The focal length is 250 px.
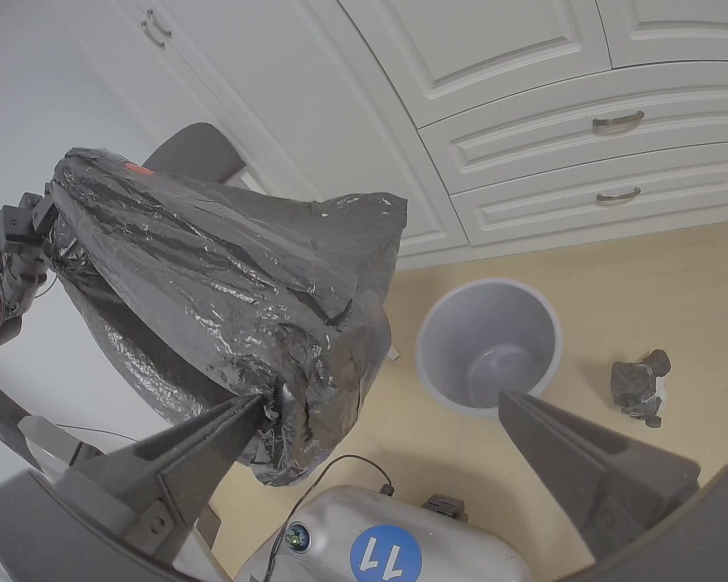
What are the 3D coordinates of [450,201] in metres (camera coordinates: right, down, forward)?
(0.216, -0.221, 0.592)

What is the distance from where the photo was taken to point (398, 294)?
0.863 metres

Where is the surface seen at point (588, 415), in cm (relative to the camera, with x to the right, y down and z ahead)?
(43.3, 25.3, 36.6)

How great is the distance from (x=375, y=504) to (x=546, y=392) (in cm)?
40.1

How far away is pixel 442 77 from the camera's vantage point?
1.165 feet

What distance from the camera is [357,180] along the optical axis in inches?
24.52

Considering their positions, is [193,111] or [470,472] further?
[193,111]

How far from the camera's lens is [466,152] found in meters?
0.468

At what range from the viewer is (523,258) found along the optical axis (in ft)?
2.134

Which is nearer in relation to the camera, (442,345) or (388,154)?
(442,345)

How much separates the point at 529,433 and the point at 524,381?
0.521 m

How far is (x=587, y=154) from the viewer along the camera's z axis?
362 mm

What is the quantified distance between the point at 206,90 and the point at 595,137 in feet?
2.981

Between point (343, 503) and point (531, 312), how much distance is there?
0.426 meters

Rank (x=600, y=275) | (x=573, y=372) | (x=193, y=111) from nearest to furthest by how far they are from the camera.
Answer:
(x=573, y=372) → (x=600, y=275) → (x=193, y=111)

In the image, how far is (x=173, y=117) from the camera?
56.8 centimetres

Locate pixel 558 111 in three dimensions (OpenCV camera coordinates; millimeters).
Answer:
(359, -324, 324)

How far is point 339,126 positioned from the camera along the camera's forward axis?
0.504 meters

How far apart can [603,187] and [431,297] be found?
549 mm

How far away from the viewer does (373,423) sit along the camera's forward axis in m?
0.637

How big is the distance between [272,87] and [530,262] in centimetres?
80.1

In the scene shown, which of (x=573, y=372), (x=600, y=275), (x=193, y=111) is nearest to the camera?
(x=573, y=372)

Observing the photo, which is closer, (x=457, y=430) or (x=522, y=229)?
(x=457, y=430)
